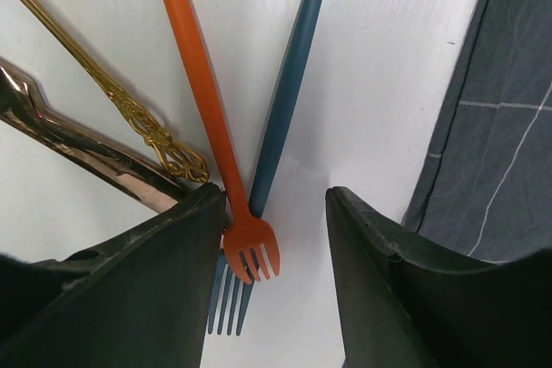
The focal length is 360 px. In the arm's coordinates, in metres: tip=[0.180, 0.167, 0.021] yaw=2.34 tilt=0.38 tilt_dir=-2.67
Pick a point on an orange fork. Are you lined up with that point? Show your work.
Orange fork: at (249, 232)
Where the gripper would land: (272, 183)
Gap right in the image ~ -0.011 m
Gap up in the image ~ -0.021 m
Image right, in the arm's axes = (cos(yaw), sin(yaw)) = (cos(2.34), sin(2.34)) = (-0.696, 0.718)
Image up, in the arm's axes = (-sin(yaw), cos(yaw)) = (-0.718, -0.696)
Move = gap right * image right + gap up * image up = -0.011 * (-0.696, 0.718) + (-0.021) * (-0.718, -0.696) = (0.023, 0.007) m
New position = tip + move = (0.180, 0.167) + (0.023, 0.007) = (0.203, 0.174) m
Distance to move = sqrt(0.023**2 + 0.007**2) = 0.024 m
Lined up (within 0.02 m)? 0.024 >= 0.02, so no
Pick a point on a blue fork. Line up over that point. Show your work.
Blue fork: at (293, 67)
Where the gripper would land: (272, 183)
Gap right in the image ~ 0.008 m
Gap up in the image ~ 0.050 m
Image right, in the arm's axes = (cos(yaw), sin(yaw)) = (cos(2.34), sin(2.34)) = (-0.696, 0.718)
Image up, in the arm's axes = (-sin(yaw), cos(yaw)) = (-0.718, -0.696)
Move = gap right * image right + gap up * image up = 0.008 * (-0.696, 0.718) + 0.050 * (-0.718, -0.696) = (-0.041, -0.029) m
New position = tip + move = (0.180, 0.167) + (-0.041, -0.029) = (0.139, 0.138) m
Distance to move = sqrt((-0.041)**2 + (-0.029)**2) = 0.050 m
Lined up to begin with (within 0.02 m)? 0.050 >= 0.02, so no
